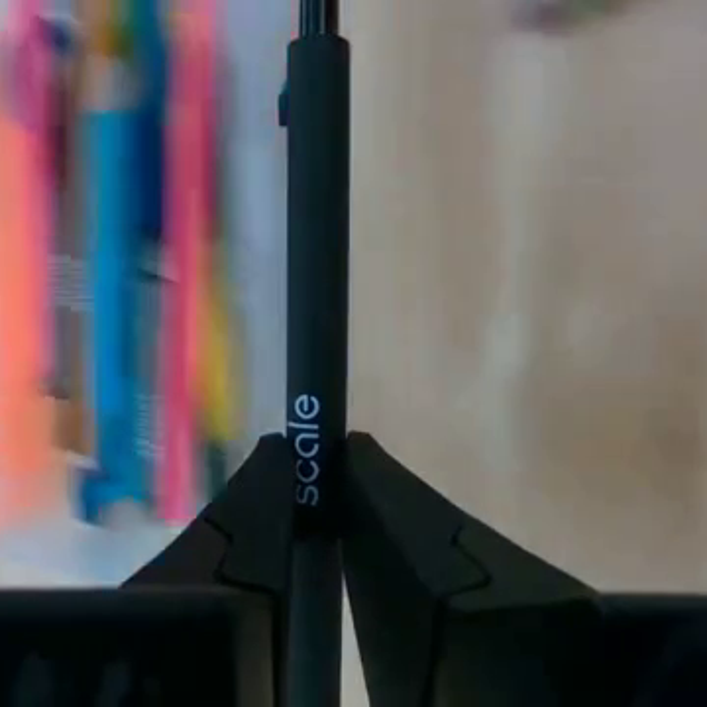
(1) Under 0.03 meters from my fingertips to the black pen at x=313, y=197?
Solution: no
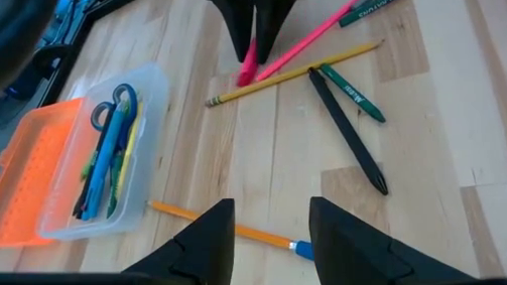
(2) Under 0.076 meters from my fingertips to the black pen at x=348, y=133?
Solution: no
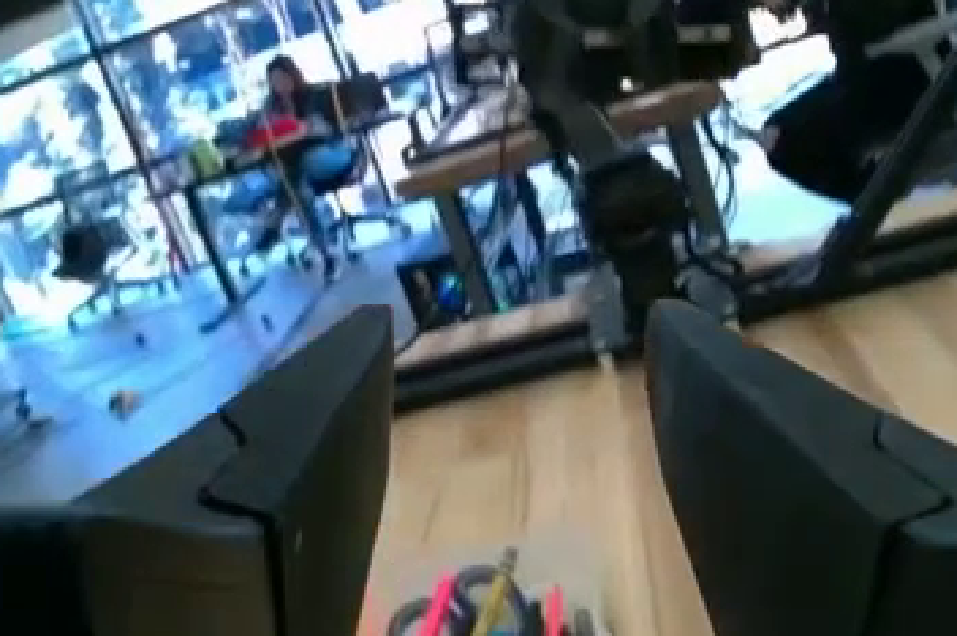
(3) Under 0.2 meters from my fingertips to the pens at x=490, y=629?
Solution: no
